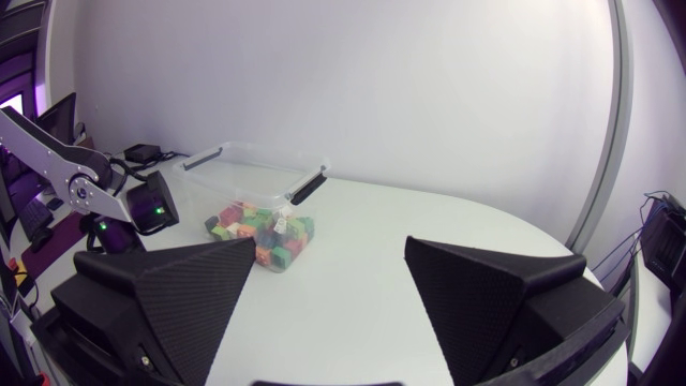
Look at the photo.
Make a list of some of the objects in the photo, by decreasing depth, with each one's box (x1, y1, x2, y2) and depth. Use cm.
- black power adapter: [124, 144, 161, 164], 87.9 cm
- colorful toy block: [211, 225, 229, 241], 45.0 cm
- colorful toy block: [283, 240, 302, 259], 43.7 cm
- colorful toy block: [287, 219, 305, 239], 42.5 cm
- colorful toy block: [256, 247, 272, 266], 41.2 cm
- colorful toy block: [271, 247, 292, 270], 40.4 cm
- colorful toy block: [237, 224, 256, 238], 39.7 cm
- colorful toy block: [219, 206, 242, 227], 39.3 cm
- colorful toy block: [256, 232, 278, 250], 38.5 cm
- clear plastic container: [173, 142, 330, 272], 33.9 cm

